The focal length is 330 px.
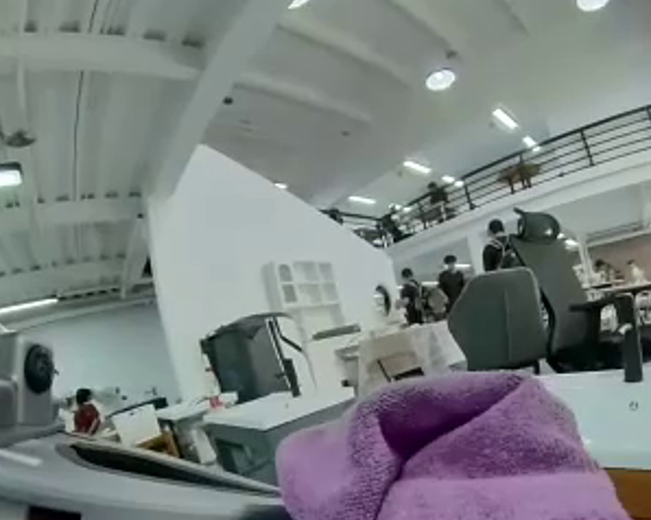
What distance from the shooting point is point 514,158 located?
586.8cm

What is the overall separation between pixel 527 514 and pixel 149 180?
3.598 meters

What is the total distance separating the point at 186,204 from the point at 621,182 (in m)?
6.173

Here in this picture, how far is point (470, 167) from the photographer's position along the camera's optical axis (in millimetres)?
6481

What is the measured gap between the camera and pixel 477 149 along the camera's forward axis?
20.416 ft

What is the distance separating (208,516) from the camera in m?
0.070

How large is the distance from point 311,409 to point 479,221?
6.035 m

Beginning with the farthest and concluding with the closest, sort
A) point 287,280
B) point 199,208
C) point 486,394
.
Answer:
point 287,280 > point 199,208 > point 486,394

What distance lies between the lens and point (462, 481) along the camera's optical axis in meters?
0.066

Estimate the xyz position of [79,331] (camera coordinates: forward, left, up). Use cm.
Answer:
(456.3, 376.6, -80.9)

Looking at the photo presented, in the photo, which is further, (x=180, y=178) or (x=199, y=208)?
(x=199, y=208)

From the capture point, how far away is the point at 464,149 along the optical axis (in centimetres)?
636.2

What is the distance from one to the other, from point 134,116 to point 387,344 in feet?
8.184

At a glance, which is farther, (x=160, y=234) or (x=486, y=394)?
(x=160, y=234)

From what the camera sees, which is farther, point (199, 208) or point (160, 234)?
point (199, 208)

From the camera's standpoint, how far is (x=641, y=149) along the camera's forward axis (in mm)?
4043

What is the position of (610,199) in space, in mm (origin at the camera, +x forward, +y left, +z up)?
(4510, -4592, 1366)

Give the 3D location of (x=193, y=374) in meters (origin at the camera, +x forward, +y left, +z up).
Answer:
(2.930, 1.270, -0.999)

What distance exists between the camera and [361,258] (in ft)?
18.620

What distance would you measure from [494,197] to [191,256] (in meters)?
5.337

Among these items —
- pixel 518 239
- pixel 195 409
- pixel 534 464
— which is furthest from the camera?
pixel 195 409

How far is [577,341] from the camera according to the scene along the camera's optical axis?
1184 mm
